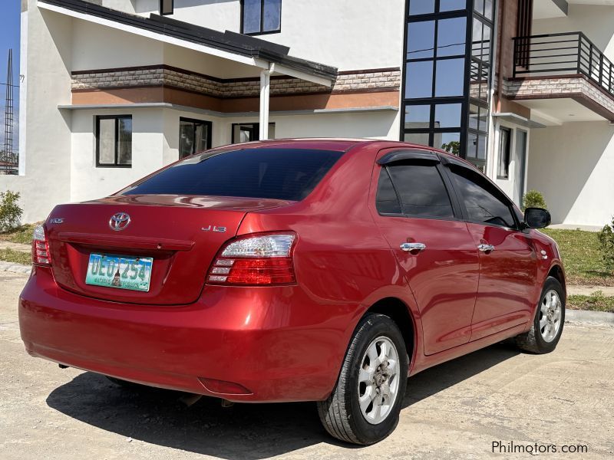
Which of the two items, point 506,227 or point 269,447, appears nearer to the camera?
point 269,447

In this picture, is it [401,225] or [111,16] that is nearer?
[401,225]

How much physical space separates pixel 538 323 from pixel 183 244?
12.3 feet

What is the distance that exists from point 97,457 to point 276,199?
5.31 ft

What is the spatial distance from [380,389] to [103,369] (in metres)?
1.50

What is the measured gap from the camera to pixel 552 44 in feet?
76.3

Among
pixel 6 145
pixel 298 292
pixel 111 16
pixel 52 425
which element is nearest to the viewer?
pixel 298 292

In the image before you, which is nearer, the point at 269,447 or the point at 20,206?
the point at 269,447

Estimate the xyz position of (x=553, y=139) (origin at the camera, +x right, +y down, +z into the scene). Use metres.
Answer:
(8.70, -3.18, 25.00)

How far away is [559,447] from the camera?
13.0 feet

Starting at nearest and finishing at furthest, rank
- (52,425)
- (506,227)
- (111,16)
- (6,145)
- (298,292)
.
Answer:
(298,292) < (52,425) < (506,227) < (111,16) < (6,145)

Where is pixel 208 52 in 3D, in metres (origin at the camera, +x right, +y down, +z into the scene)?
(-2.14, -3.86, 15.41)

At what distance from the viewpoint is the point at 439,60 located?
17.2 m

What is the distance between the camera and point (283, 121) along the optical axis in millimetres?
18406

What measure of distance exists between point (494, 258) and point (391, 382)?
4.90ft

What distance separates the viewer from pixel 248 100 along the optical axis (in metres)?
18.8

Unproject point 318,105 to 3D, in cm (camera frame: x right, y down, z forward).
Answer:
(28, -312, 1775)

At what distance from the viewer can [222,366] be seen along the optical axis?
3311mm

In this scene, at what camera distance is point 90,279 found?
3.74 m

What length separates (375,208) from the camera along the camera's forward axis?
13.4ft

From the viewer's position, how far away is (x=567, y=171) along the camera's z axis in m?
24.8

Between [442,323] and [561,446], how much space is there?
0.98 meters

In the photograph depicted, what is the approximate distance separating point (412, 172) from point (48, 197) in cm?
1554
